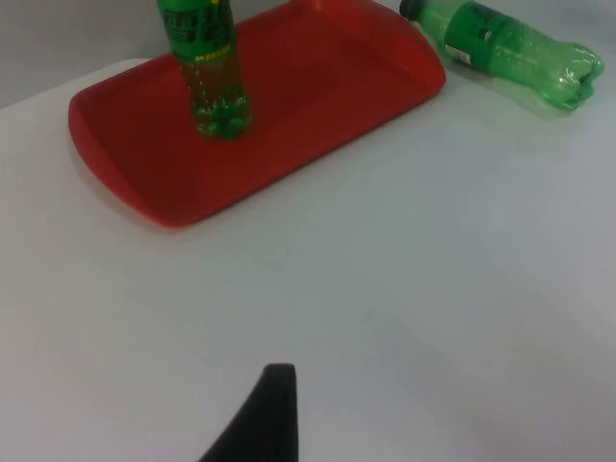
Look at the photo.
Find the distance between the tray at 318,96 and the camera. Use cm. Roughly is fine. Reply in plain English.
Around 65 cm.

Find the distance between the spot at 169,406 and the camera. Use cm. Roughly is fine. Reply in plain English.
Around 43 cm.

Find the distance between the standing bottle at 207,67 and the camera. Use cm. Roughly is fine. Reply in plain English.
Around 54 cm.

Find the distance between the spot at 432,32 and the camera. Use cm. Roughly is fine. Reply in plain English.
Around 67 cm.

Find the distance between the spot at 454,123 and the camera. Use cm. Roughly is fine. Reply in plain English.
Around 60 cm.

